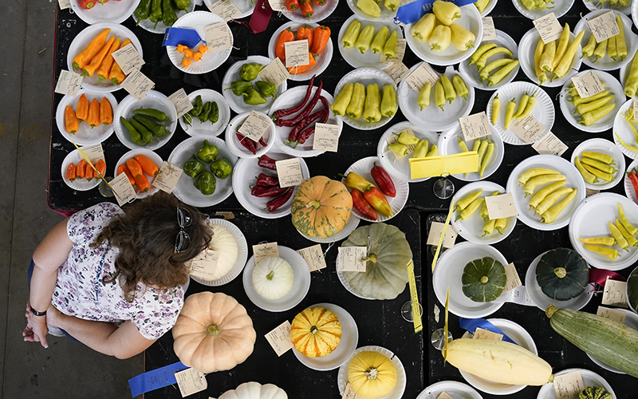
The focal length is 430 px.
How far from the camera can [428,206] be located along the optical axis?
279 cm

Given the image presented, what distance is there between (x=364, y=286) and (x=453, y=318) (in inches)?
25.4

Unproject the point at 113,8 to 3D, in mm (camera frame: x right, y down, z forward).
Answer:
(-1412, -1313, 2957)

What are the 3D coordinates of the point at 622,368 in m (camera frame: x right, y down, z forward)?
(1.70, 0.95, 2.42)

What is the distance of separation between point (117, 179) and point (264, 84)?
110 cm

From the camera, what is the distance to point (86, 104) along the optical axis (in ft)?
9.21

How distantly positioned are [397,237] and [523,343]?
3.41ft

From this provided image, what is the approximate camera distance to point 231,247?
2596mm

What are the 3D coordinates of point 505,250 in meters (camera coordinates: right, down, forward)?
(1.19, 0.32, 2.76)

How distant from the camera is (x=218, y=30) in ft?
9.40

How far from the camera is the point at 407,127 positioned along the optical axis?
2.82 metres

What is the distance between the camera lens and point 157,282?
1853 mm

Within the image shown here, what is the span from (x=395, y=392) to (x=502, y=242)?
1.15m

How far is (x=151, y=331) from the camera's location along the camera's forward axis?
2.17m

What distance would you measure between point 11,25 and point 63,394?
11.6 ft

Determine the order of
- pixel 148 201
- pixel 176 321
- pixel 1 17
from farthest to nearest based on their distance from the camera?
pixel 1 17 > pixel 176 321 > pixel 148 201

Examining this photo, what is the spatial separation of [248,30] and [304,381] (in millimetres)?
2325

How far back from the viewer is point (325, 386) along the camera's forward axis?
2600 mm

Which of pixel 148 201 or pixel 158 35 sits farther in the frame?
pixel 158 35

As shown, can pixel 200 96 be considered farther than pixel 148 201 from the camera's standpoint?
Yes

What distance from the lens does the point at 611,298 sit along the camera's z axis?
265cm

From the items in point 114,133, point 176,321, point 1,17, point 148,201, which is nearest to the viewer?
point 148,201

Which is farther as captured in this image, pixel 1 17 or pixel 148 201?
pixel 1 17
